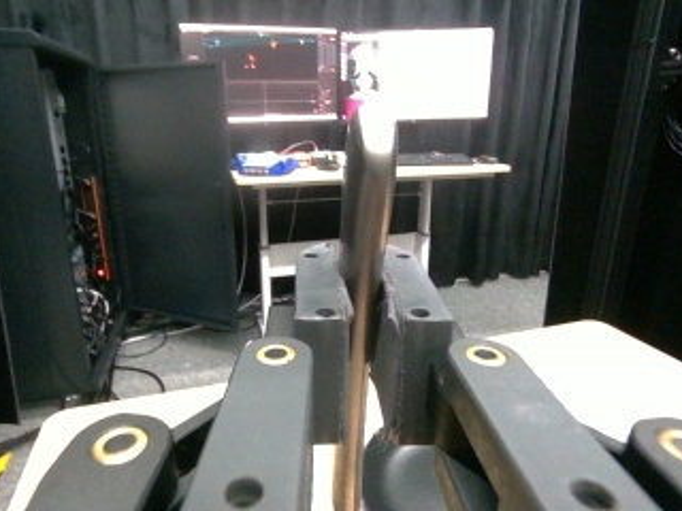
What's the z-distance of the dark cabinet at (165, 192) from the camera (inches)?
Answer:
67.3
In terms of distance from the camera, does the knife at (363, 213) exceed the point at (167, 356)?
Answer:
No.
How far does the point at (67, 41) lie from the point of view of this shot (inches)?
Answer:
64.6
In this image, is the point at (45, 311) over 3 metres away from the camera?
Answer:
No.
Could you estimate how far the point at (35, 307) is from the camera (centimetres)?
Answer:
130.0
